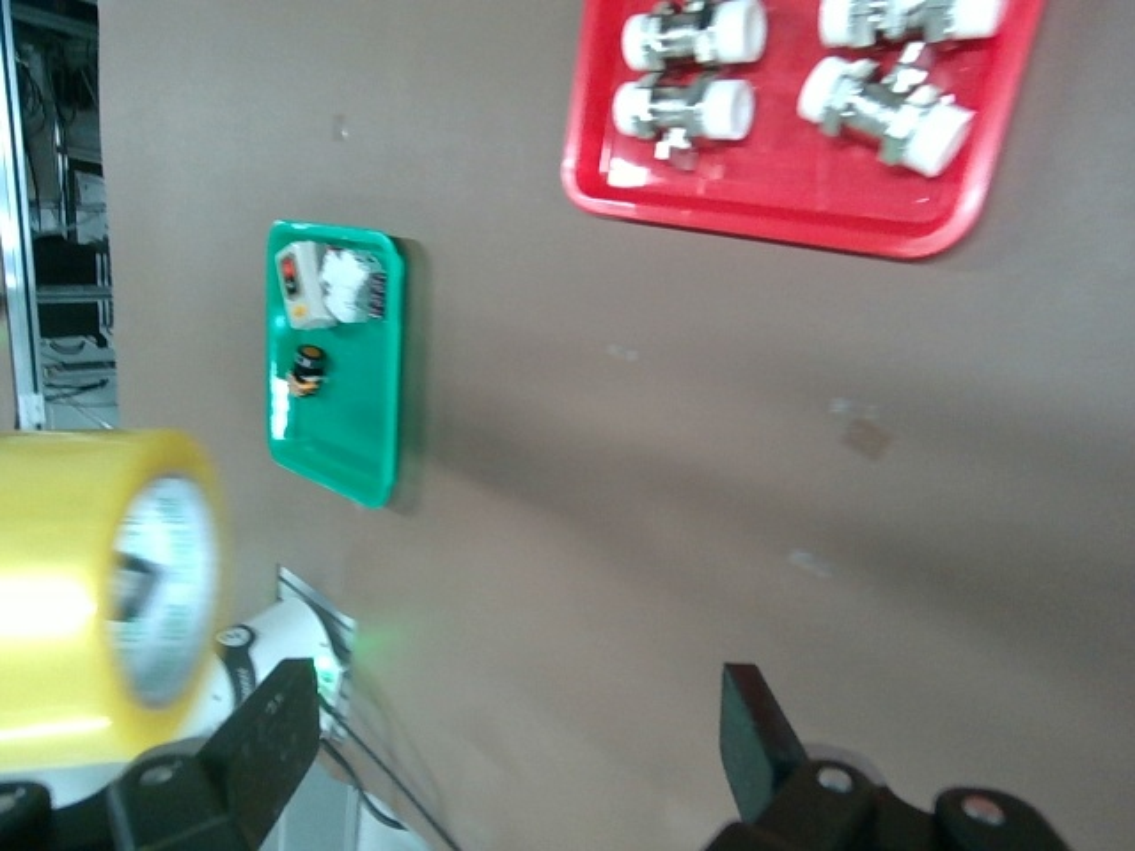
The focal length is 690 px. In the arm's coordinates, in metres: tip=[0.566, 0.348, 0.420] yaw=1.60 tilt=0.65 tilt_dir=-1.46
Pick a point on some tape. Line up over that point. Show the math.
Tape: at (112, 548)
Going straight down, the gripper lands at: (904, 428)
Gap right in the picture: about -0.120 m
Gap up in the picture: about 0.021 m (as if seen from straight overhead; perspective puts the point's pixel below the landing spot)
Picture right, in the arm's axes = (cos(yaw), sin(yaw)) = (cos(1.60), sin(1.60)) = (-0.029, 1.000)
Picture up, in the arm's axes = (-sin(yaw), cos(yaw)) = (-1.000, -0.029)
Move = gap right * picture right + gap up * picture up = -0.120 * (-0.029, 1.000) + 0.021 * (-1.000, -0.029) = (-0.018, -0.121) m
Goal = tip + move = (0.566, 0.348) + (-0.018, -0.121) = (0.548, 0.227) m
Length of the move = sqrt((-0.018)^2 + (-0.121)^2) = 0.122 m
Lined up before the move (within 0.02 m)? 0.122 >= 0.02, so no
